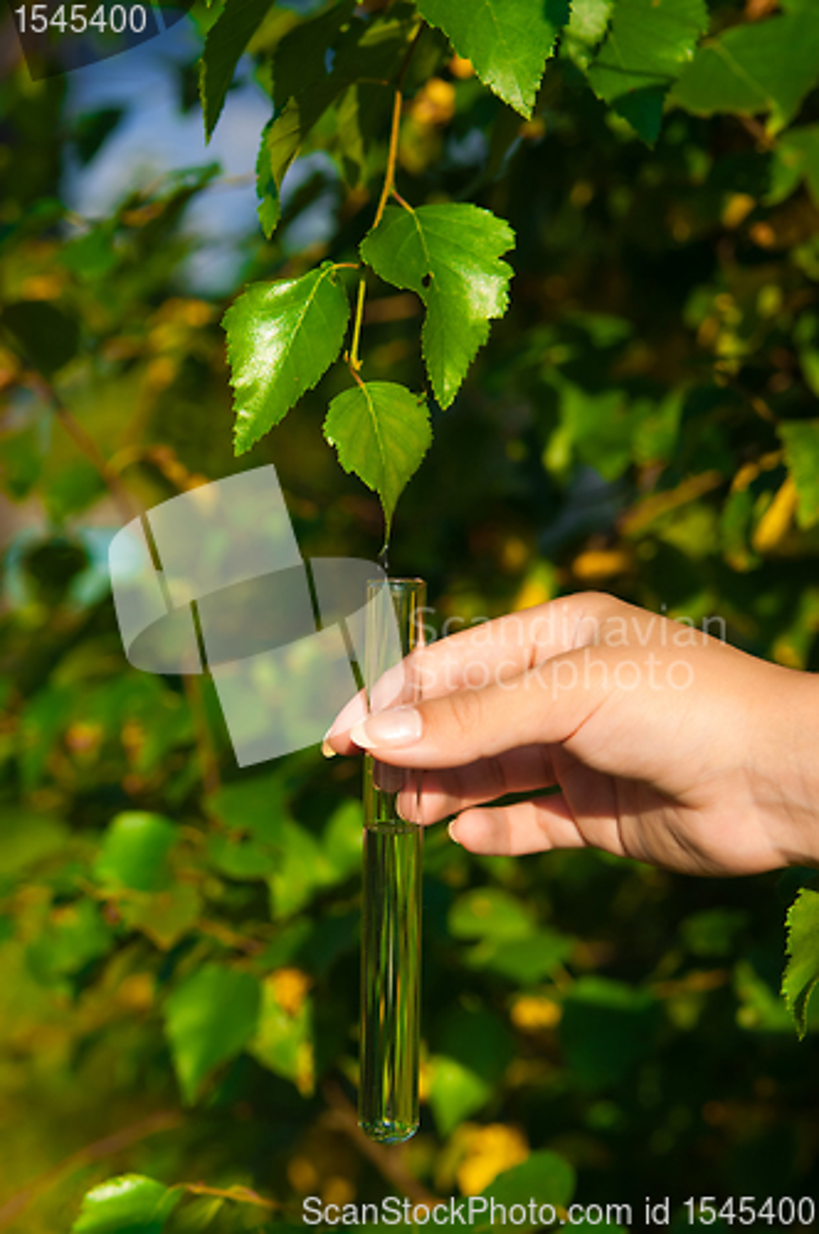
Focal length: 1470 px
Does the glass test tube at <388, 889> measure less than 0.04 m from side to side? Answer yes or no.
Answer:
Yes.
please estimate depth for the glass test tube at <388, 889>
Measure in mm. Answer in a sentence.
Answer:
Relative to the camera, the glass test tube at <388, 889> sits at a depth of 424 mm.
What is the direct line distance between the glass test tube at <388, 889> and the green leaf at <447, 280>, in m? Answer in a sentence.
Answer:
The distance separating the glass test tube at <388, 889> and the green leaf at <447, 280> is roughly 0.174 m.
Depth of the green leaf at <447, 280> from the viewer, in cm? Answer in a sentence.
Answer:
Seen from the camera, the green leaf at <447, 280> lies at a depth of 35.9 cm.
